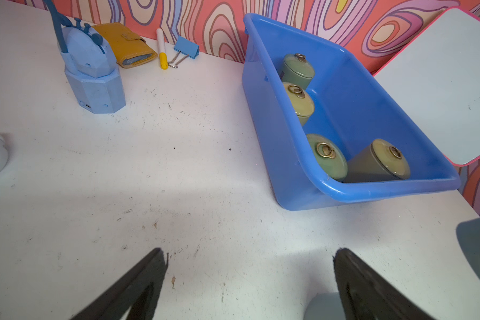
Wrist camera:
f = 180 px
(1) To shift the view from the yellow canister at <300, 99> toward the yellow wallet at <134, 52>, should the camera pan right or left?
Solution: Left
(2) If the image is turned a quarter turn counterclockwise, does the yellow canister at <300, 99> end up higher or lower than the marker at <164, 63>?
Solution: Higher
(3) To get farther from the yellow wallet at <134, 52>, which way should the gripper slide sideways in the camera's view, left or right?
Solution: Right
